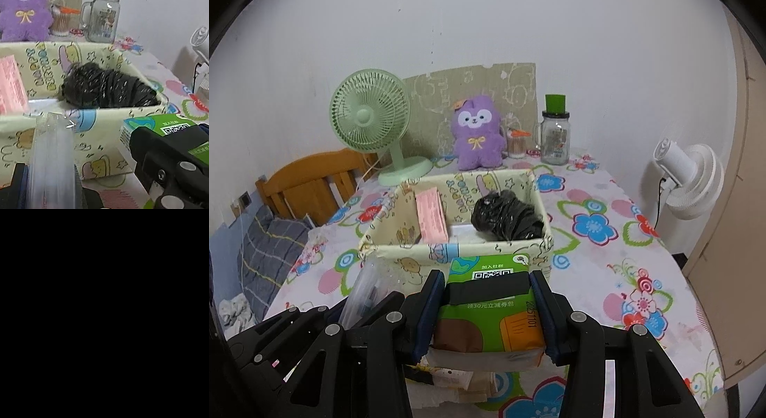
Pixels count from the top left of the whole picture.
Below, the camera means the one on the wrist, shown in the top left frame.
In this photo, of the pink packet seen at (6, 85) and the fabric bin seen at (4, 145), the one closer to the camera is the fabric bin.
In the depth comparison of the surface at (0, 55) and the surface at (176, 138), the closer one is the surface at (176, 138).
Of the surface at (115, 170) and the surface at (146, 56), the lower depth value goes to the surface at (115, 170).
